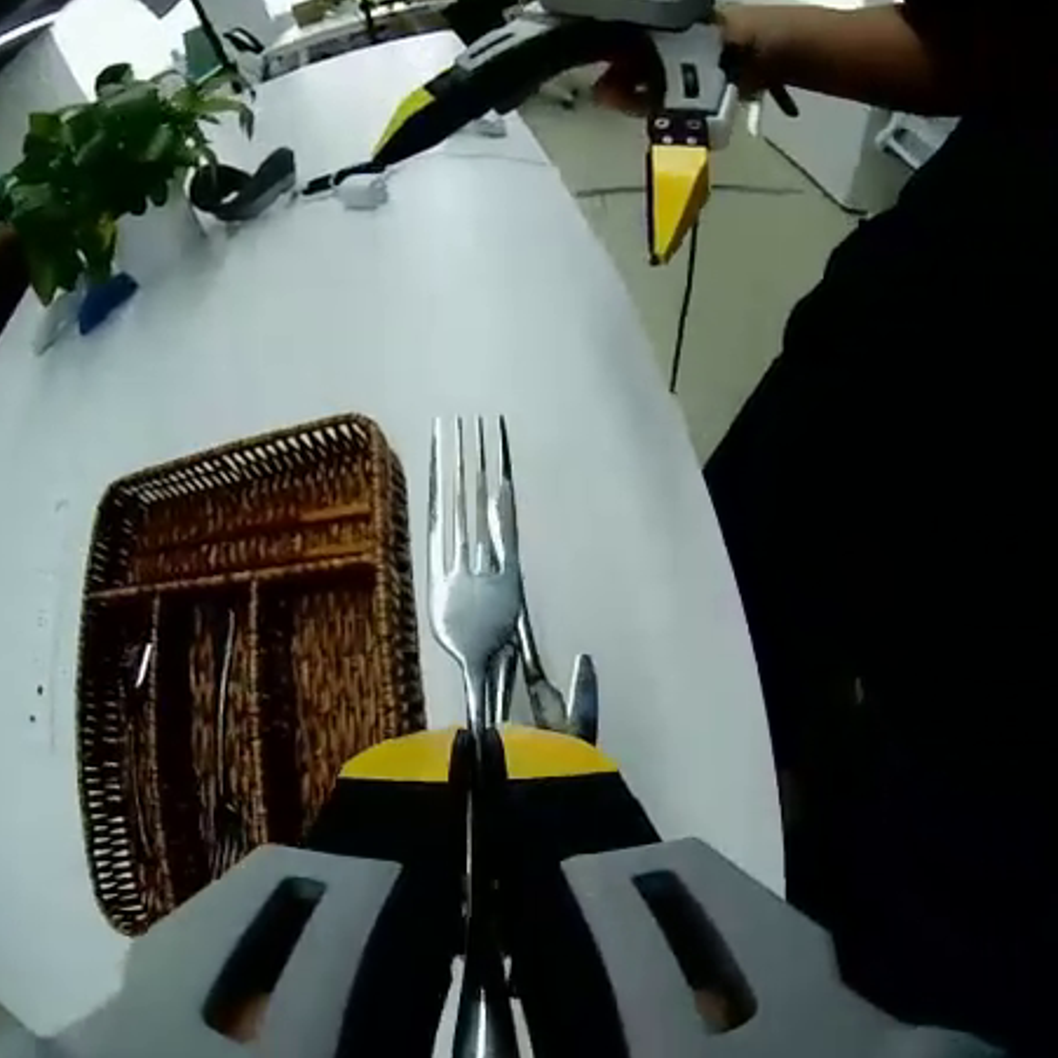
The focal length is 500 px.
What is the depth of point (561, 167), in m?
1.633
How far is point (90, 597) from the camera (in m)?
0.294
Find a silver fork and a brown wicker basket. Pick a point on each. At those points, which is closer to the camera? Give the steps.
Silver fork: at (475, 587), depth ≈ 12.8 cm
Brown wicker basket: at (277, 529), depth ≈ 33.5 cm
Depths: 12.8 < 33.5
Answer: silver fork
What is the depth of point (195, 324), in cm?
47.1
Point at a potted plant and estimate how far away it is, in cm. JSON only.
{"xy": [132, 158], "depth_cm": 33.3}
